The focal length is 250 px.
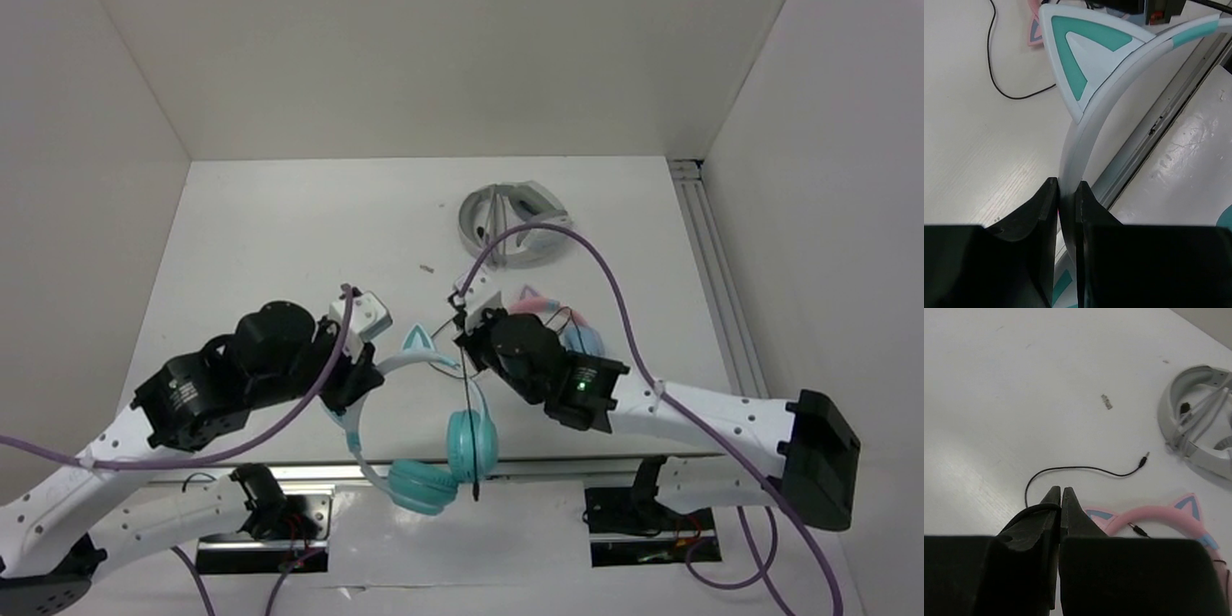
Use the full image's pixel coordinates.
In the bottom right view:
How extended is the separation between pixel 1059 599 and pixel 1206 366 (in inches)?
18.94

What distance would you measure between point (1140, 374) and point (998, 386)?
0.839 feet

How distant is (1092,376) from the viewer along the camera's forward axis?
0.444m

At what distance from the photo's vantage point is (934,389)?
1.248 ft

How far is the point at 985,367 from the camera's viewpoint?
41.2 cm

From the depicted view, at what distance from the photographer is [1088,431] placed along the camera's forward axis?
15.78 inches

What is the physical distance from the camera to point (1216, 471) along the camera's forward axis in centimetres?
38.0

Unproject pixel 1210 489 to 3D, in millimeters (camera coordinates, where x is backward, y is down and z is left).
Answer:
(-401, 43, -208)

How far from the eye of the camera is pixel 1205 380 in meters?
0.452

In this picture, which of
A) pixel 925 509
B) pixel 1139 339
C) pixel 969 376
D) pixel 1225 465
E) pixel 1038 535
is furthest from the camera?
pixel 1139 339

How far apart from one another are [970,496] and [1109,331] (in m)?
0.403

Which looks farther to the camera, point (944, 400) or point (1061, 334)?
point (1061, 334)

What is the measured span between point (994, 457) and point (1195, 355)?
442 mm

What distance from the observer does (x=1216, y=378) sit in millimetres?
449

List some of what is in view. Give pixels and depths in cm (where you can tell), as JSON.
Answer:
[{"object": "small jack plug", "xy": [1143, 460], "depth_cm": 39.5}, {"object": "thin black cable", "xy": [1079, 467]}]

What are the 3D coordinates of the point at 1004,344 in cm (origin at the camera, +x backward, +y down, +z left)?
(-43.7, -20.8, 13.1)

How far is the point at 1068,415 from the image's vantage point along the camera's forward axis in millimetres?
406

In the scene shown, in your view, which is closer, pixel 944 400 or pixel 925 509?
pixel 925 509
